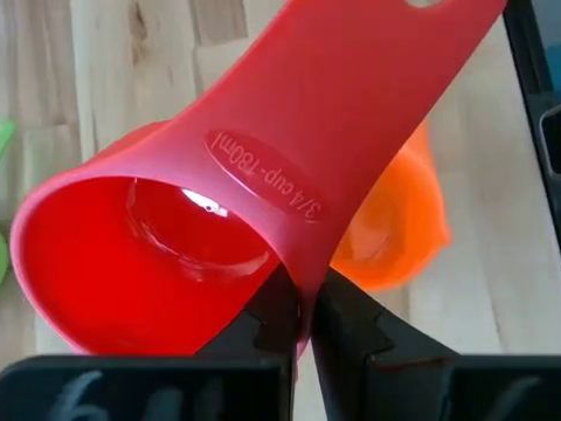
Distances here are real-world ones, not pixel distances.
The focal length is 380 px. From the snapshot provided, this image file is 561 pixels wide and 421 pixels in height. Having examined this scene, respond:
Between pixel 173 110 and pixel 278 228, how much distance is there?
21.6 cm

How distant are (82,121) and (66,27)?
0.078 m

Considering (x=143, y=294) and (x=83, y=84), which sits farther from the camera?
(x=83, y=84)

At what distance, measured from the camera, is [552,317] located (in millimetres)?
248

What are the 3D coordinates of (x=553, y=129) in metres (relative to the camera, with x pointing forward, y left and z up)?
(0.241, -0.172, 0.051)

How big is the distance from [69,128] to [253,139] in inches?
9.61

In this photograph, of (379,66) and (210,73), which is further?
(210,73)

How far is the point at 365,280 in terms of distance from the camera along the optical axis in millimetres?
211

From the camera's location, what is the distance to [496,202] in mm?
259

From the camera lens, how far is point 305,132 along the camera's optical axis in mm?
88

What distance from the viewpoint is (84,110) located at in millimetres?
276

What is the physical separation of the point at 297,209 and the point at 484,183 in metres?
0.220

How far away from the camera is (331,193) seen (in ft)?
0.293

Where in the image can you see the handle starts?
(285, 263)

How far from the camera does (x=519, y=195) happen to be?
25.9 centimetres

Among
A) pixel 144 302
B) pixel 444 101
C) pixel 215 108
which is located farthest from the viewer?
pixel 444 101

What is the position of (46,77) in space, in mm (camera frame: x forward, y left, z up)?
(280, 178, 100)

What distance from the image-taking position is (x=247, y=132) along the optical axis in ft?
0.284
